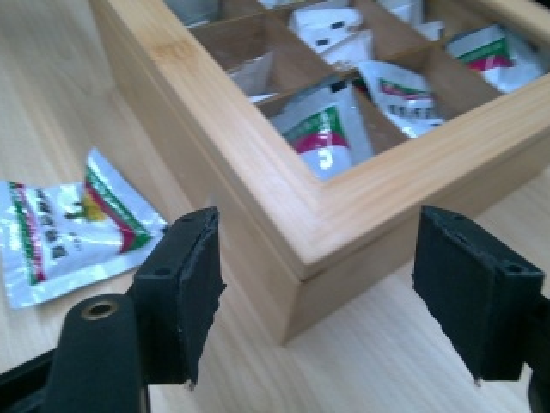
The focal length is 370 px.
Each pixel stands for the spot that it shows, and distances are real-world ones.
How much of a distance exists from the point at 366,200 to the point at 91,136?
203 millimetres

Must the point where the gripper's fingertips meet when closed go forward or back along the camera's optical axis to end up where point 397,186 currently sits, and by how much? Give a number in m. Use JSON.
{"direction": "forward", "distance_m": 0.019}

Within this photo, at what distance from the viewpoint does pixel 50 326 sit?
0.181 m

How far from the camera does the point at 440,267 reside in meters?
0.086

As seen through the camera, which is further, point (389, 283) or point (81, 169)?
point (81, 169)

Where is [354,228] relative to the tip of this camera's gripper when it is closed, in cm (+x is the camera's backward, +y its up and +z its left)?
(-0.9, 0.0, -1.4)

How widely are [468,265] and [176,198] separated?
7.17 inches

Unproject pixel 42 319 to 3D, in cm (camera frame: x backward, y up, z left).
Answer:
(-18.3, -5.5, 11.3)

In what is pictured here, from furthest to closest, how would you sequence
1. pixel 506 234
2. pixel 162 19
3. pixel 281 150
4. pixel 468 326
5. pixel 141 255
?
pixel 506 234 > pixel 141 255 > pixel 162 19 > pixel 281 150 > pixel 468 326

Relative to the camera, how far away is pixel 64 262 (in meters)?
0.185

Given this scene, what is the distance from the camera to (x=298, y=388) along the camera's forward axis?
172 mm

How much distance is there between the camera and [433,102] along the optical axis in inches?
8.60

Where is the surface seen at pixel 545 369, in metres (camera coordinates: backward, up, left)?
(-0.064, -0.029, -0.048)

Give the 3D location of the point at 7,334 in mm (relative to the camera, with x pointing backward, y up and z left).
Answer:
(-178, -60, 125)

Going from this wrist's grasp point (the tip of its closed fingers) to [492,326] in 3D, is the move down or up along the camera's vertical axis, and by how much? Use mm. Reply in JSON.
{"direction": "down", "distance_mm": 16}

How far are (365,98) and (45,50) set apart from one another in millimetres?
269

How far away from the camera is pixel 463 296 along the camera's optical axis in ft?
0.257

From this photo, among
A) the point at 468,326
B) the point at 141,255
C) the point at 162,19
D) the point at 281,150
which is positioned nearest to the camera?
the point at 468,326

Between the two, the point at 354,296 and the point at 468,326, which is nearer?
the point at 468,326

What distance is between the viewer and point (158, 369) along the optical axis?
72 millimetres

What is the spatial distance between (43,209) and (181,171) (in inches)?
2.85

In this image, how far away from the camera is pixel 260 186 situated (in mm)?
127

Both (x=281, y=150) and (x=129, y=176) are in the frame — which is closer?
(x=281, y=150)

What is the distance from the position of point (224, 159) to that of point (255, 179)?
0.016 metres

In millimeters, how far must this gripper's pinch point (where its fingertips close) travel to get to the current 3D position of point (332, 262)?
19

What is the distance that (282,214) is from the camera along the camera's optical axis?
12.1 cm

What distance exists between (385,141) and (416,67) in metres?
0.072
